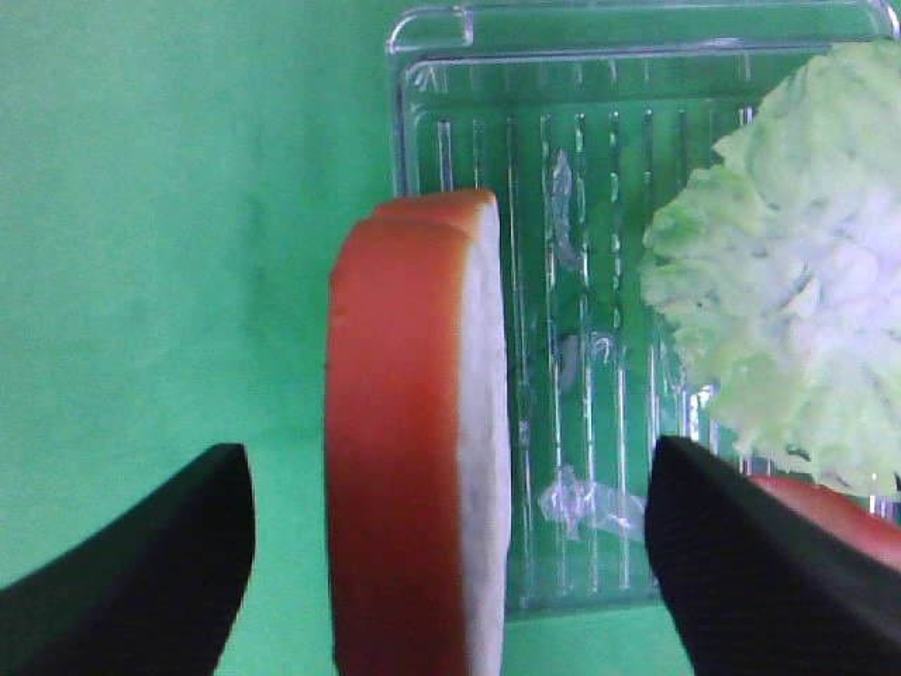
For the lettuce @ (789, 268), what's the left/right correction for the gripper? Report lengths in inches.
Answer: It's 4 inches right.
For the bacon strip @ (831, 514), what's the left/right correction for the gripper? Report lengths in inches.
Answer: It's 5 inches right.
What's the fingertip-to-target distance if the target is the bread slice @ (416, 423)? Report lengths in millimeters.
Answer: I'd put it at 35 millimeters.
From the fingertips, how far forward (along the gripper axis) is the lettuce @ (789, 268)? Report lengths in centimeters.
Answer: Looks like 8 centimeters.
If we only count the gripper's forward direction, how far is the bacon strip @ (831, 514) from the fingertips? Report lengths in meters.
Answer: 0.07 meters from the fingertips.
